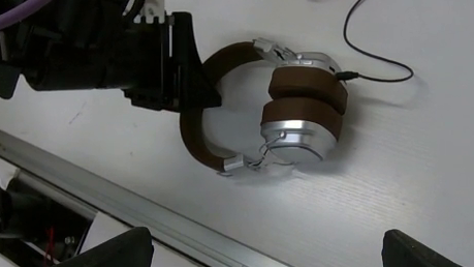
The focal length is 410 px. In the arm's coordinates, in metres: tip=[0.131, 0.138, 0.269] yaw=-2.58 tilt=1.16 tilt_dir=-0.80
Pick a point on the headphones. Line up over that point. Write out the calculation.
Headphones: at (303, 118)
Spot straight below the gripper: (395, 266)
Offset right in the image ≈ -0.061 m
Offset up in the image ≈ 0.130 m
Image right, in the arm's axes = (cos(yaw), sin(yaw)) = (cos(-2.58), sin(-2.58)) = (-0.846, -0.533)
Image up, in the arm's axes = (-sin(yaw), cos(yaw)) = (0.533, -0.846)
Move = offset right · image right + offset up · image up = -0.061 · (-0.846, -0.533) + 0.130 · (0.533, -0.846) = (0.121, -0.077) m
Goal = tip + move = (0.131, 0.138) + (0.121, -0.077) = (0.252, 0.061) m
Distance to move = √(0.121² + (-0.077)²) = 0.143 m
Lined up before moving (within 0.02 m)? 0.143 ≥ 0.02, so no
